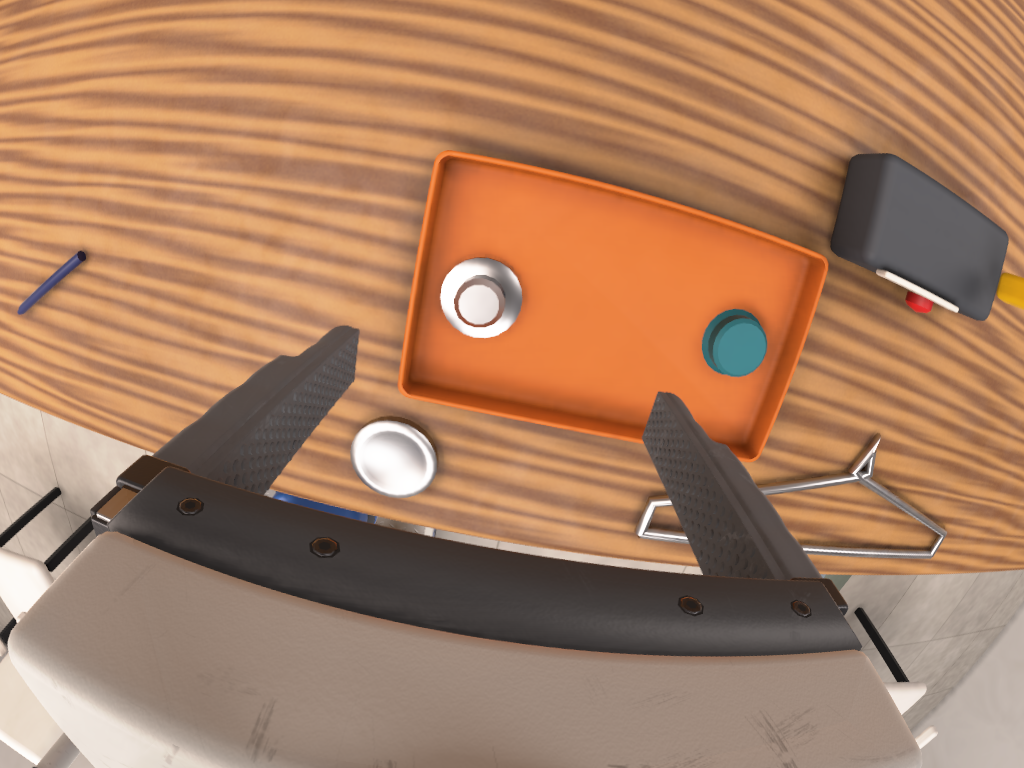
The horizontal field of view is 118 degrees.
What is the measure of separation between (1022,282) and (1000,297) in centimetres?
2.7

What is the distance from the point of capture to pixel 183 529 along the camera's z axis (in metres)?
0.06

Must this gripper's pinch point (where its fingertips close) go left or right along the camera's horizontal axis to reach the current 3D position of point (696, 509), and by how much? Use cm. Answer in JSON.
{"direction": "right", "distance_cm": 6.2}

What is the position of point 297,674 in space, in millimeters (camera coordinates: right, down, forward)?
(-24, 33, 46)

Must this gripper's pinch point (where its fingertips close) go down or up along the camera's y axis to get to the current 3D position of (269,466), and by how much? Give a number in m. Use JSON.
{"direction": "down", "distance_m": 0.022}

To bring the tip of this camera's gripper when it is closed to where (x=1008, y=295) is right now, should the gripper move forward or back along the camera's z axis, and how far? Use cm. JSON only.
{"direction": "forward", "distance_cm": 4.3}

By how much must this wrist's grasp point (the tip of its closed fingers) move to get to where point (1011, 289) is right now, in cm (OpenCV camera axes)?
(40.1, -7.6, 4.0)

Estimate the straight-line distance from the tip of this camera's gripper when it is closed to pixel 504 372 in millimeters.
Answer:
175

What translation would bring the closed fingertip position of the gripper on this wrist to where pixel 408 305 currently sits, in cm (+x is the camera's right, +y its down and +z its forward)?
(-7.6, -6.0, 16.0)

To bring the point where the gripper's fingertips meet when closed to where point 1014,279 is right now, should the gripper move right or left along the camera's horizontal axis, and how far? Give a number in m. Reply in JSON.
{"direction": "right", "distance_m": 0.404}

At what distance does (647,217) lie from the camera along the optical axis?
0.34 m

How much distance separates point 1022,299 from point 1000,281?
3.0 cm

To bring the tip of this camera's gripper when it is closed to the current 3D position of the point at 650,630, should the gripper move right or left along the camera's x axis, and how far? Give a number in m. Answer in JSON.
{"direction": "right", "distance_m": 0.023}

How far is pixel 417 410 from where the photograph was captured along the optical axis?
1.313 feet

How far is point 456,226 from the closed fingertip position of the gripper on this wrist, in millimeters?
180

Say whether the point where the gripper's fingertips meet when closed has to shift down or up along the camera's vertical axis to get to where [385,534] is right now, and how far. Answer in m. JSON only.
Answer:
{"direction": "down", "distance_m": 0.023}

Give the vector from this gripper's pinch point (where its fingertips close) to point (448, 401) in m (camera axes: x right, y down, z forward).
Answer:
(-0.044, 0.012, 0.157)

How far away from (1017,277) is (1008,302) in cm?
2.3

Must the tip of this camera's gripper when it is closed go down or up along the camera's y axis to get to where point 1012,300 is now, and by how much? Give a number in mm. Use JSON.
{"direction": "up", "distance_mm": 67}

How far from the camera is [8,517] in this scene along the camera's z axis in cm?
152.5
